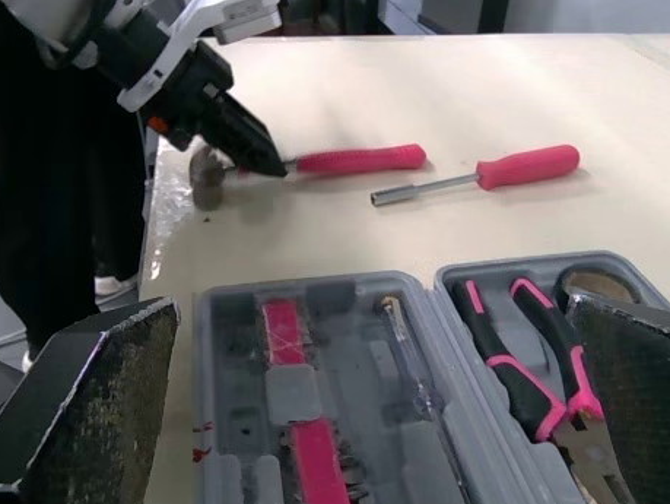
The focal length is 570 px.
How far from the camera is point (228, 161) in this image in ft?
1.44

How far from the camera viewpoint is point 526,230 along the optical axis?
0.38 m

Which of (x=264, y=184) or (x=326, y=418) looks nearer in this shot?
(x=326, y=418)

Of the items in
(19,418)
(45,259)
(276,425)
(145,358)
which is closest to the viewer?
(19,418)

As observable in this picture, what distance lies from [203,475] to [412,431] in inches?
3.38

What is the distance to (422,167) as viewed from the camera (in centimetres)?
44.4

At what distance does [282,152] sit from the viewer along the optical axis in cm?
45.8

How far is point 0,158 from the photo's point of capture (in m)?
0.77

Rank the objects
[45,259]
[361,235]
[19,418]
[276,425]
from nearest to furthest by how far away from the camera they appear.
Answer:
[19,418]
[276,425]
[361,235]
[45,259]

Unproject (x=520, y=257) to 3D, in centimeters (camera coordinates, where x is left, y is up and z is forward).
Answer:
(-10.2, -0.3, 32.0)

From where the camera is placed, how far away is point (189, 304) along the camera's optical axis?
0.32 metres

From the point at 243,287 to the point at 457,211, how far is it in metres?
0.17

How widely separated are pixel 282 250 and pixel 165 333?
0.26 m

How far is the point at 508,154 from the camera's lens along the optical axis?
1.532 feet

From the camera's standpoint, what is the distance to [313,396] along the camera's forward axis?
24.5 centimetres

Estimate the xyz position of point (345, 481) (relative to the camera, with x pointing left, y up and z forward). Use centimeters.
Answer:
(-0.4, -8.8, 21.7)

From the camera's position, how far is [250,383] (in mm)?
259

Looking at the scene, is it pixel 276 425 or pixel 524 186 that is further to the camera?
pixel 524 186

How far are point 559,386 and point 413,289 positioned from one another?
8.4cm

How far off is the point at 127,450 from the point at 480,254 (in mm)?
305

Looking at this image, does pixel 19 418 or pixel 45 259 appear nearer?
pixel 19 418

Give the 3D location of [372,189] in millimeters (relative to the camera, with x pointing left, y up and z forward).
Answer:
(-27, 45, 417)

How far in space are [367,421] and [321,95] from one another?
1.256 feet
